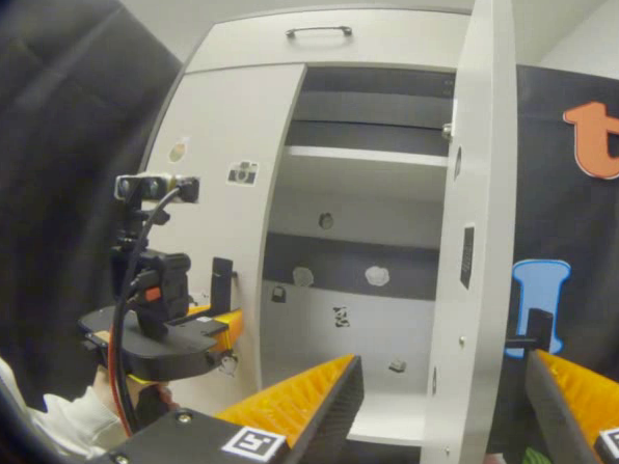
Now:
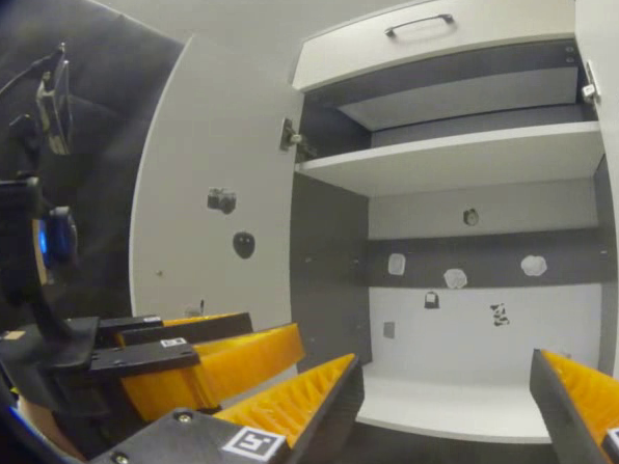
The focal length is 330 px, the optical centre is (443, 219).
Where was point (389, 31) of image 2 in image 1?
[290, 33]
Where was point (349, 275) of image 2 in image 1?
hidden
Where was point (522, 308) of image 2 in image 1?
[362, 314]
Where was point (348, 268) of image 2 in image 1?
hidden
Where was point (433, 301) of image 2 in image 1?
[280, 295]
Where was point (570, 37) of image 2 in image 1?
[451, 73]
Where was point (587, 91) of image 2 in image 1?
[445, 129]
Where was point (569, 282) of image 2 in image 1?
[407, 297]
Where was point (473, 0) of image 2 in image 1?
[376, 16]
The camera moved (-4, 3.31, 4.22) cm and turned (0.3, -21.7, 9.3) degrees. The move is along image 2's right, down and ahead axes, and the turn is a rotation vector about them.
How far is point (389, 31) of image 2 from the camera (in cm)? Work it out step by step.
Match in image 1: (290, 33)
Lens distortion: too large to triangulate
Depth ≈ 45.6 cm
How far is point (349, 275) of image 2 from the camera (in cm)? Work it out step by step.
Match in image 1: hidden, so can't triangulate
Depth ≈ 65.5 cm
